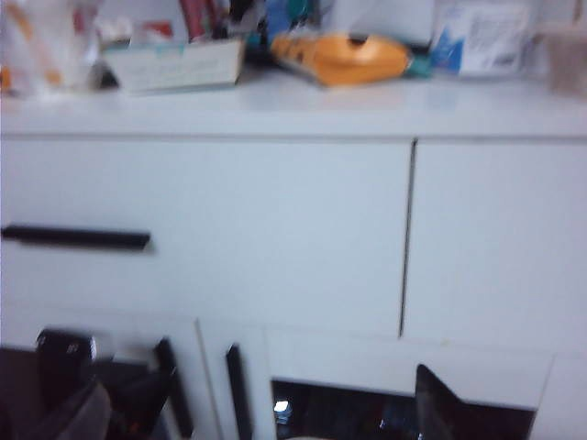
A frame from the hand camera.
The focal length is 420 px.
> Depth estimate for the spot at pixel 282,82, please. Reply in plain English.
The spot at pixel 282,82 sits 417 millimeters from the camera.
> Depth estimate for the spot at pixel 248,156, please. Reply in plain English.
The spot at pixel 248,156 sits 319 millimeters from the camera.
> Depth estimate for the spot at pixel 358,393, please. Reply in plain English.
The spot at pixel 358,393 sits 432 millimeters from the camera.
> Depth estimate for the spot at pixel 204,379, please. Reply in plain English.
The spot at pixel 204,379 sits 457 millimeters from the camera.
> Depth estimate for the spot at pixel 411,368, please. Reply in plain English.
The spot at pixel 411,368 sits 399 millimeters from the camera.
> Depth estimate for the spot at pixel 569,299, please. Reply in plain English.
The spot at pixel 569,299 sits 334 millimeters from the camera.
